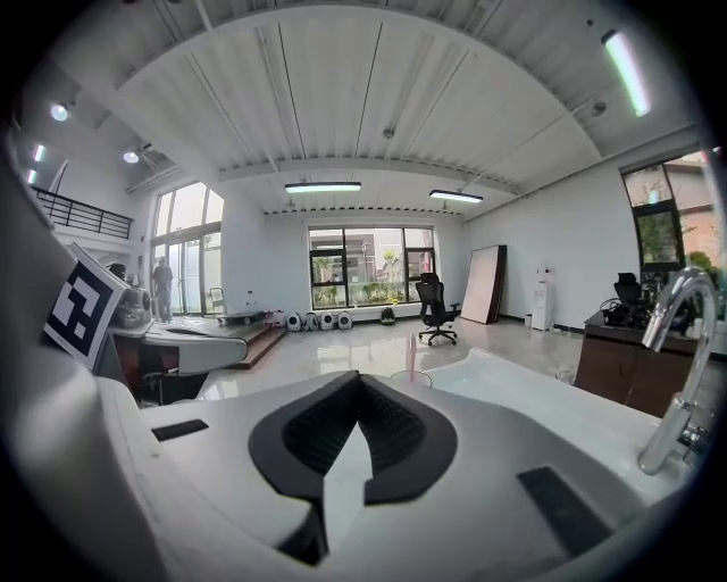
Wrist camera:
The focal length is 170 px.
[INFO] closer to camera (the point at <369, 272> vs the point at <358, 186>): The point at <358, 186>
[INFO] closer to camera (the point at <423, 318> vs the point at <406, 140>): The point at <406, 140>
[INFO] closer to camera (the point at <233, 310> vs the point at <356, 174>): The point at <356, 174>
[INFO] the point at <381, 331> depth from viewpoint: 330 centimetres
